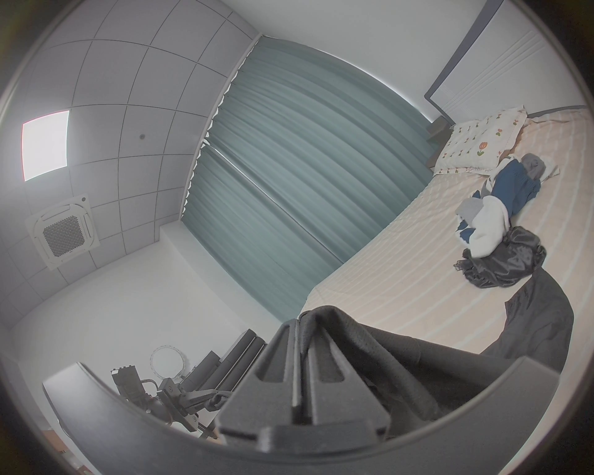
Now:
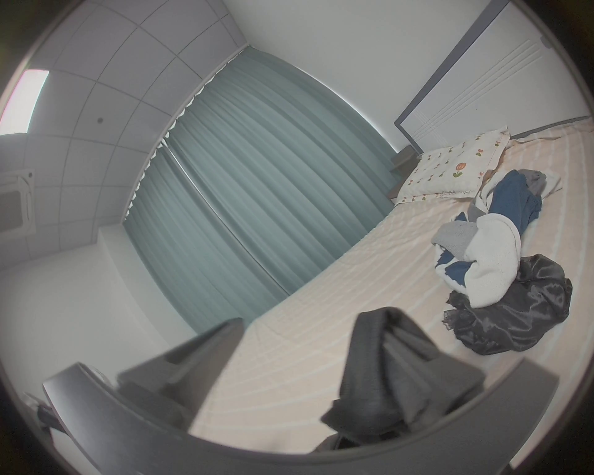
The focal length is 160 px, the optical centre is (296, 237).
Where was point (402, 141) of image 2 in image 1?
[434, 112]
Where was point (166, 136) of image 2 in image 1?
[207, 136]
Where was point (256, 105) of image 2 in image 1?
[287, 93]
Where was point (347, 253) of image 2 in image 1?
[393, 222]
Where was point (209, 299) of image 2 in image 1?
[270, 272]
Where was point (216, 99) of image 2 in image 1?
[246, 94]
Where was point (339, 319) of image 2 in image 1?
[389, 274]
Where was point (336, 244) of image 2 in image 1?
[381, 213]
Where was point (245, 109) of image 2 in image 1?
[278, 99]
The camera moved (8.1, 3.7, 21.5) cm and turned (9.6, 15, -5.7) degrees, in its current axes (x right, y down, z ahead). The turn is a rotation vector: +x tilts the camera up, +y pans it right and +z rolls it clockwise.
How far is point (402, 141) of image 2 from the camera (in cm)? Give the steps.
Same point in image 1: (434, 112)
Lens distortion: too large to triangulate
Estimated depth: about 105.1 cm
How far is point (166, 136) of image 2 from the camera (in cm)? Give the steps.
Same point in image 1: (207, 136)
Lens distortion: too large to triangulate
Estimated depth: about 154.6 cm
